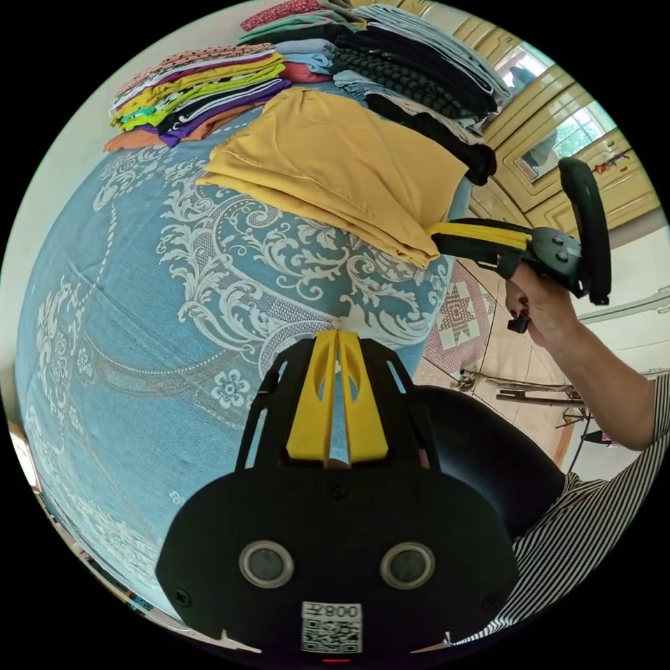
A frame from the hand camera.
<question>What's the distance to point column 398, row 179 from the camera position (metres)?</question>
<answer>~0.297 m</answer>
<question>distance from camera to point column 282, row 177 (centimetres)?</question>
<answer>~24.7 cm</answer>
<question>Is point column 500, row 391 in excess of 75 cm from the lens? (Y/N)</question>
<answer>Y</answer>
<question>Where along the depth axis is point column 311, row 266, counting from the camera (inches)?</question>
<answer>~11.1 in</answer>
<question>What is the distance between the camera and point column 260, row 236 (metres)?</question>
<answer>~0.273 m</answer>
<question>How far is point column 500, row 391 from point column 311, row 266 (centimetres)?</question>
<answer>~179.2 cm</answer>
